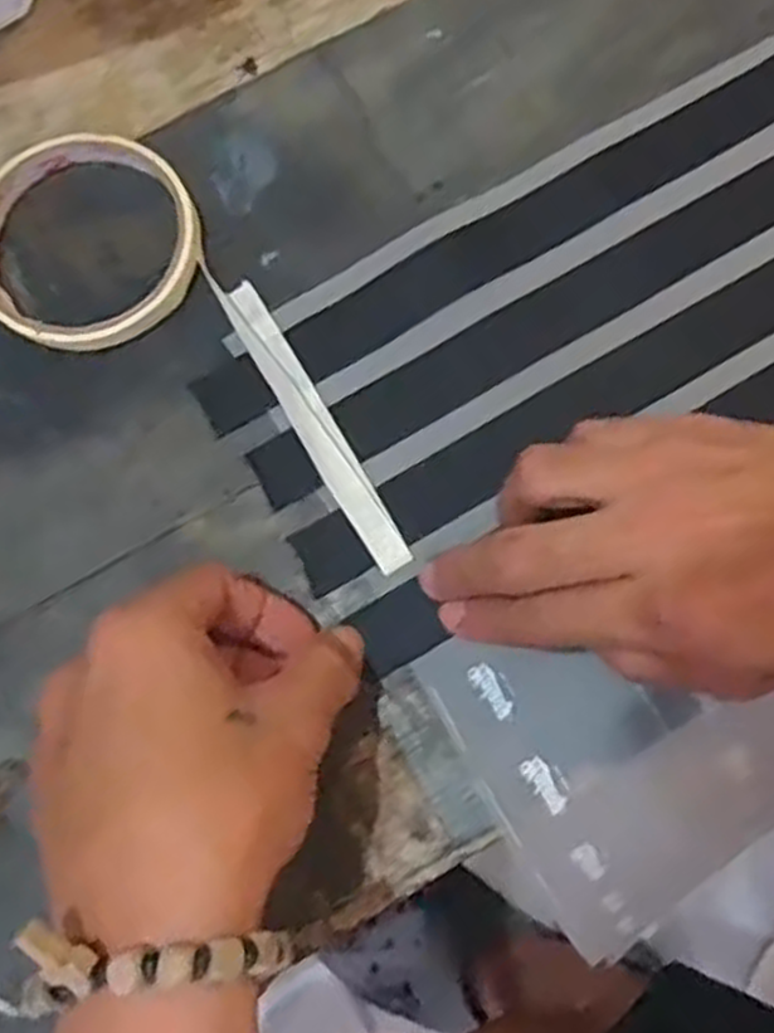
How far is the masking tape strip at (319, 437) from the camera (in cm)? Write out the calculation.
Endpoints: (201, 259), (386, 577)
Real size ≈ 13.8 cm
Size in the image = sqrt((386 - 201)^2 + (577 - 259)^2) = 368 px
Focal length ≈ 960 px
Depth = focal length * real size / size in the image = 960 * 13.8 / 368 = 36.0 cm
